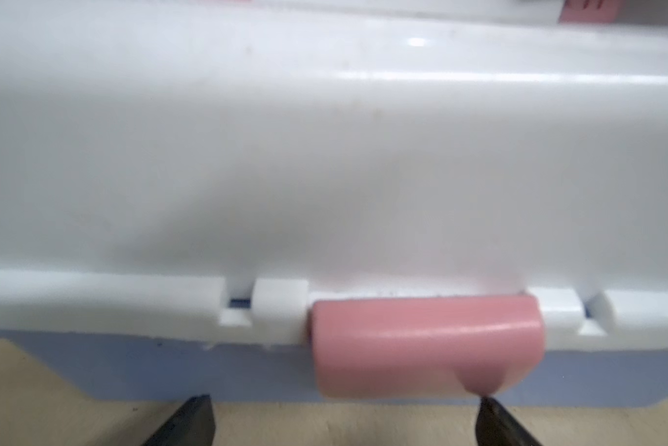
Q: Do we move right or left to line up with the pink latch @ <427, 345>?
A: right
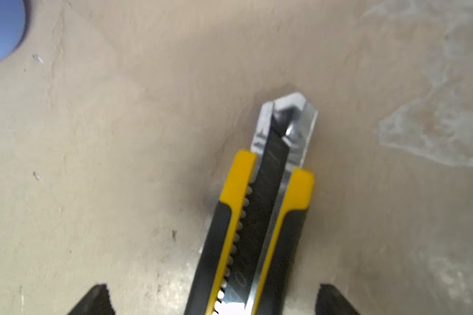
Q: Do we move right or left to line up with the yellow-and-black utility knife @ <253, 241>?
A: right
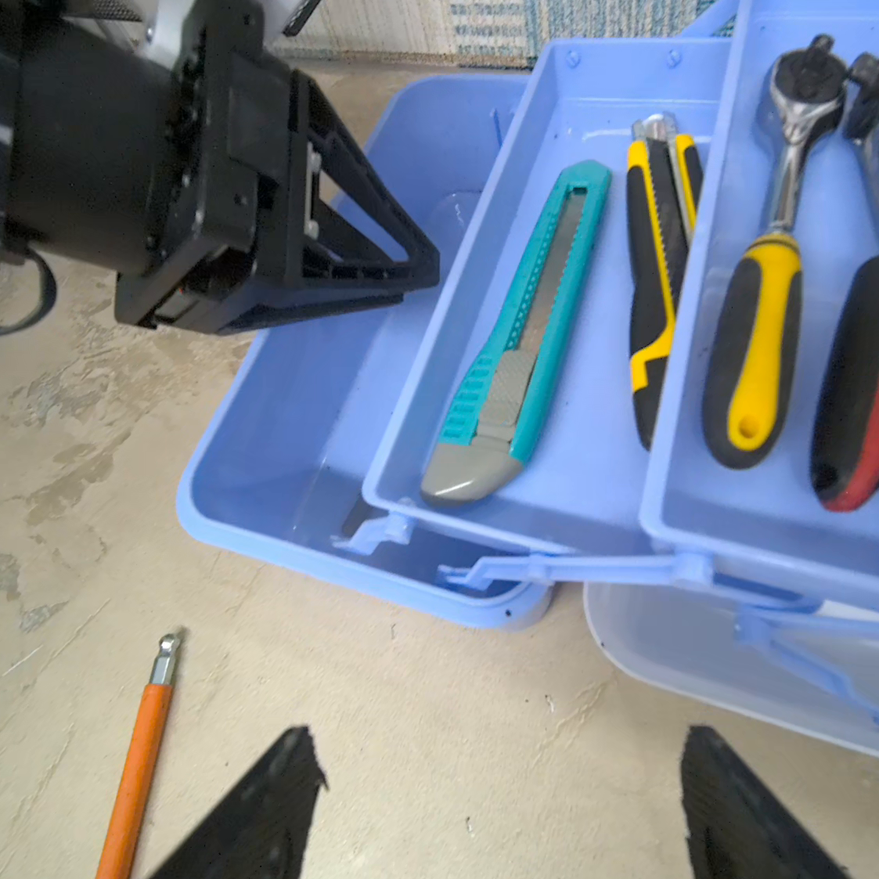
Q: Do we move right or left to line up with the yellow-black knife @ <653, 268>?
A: right
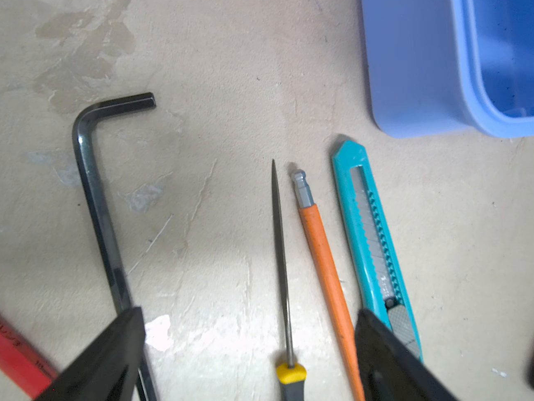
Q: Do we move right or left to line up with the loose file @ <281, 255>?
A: right
